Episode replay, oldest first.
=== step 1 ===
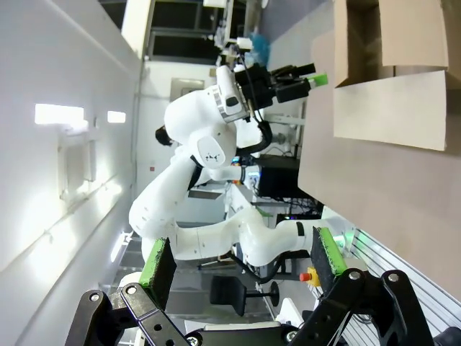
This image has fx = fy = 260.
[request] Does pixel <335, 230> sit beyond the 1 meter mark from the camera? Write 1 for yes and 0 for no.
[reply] 0
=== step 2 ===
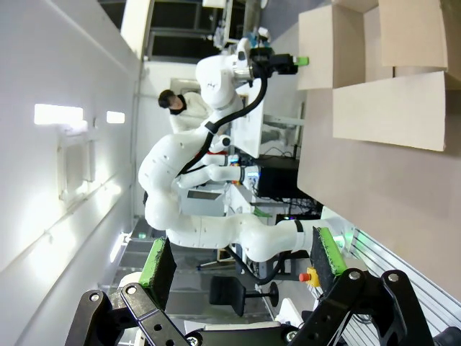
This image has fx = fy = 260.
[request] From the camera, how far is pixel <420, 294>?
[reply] Around 0.42 meters.
